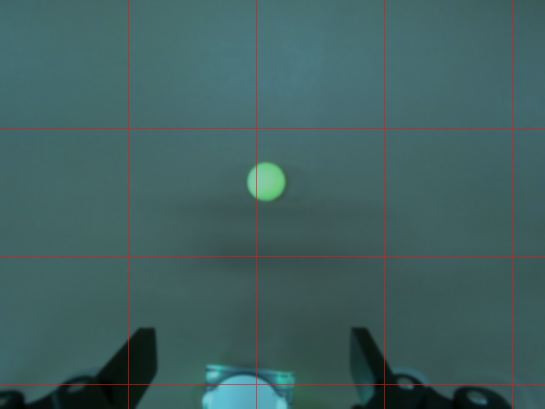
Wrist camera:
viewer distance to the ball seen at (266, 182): 55.7 centimetres.
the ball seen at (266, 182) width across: 6.5 centimetres.
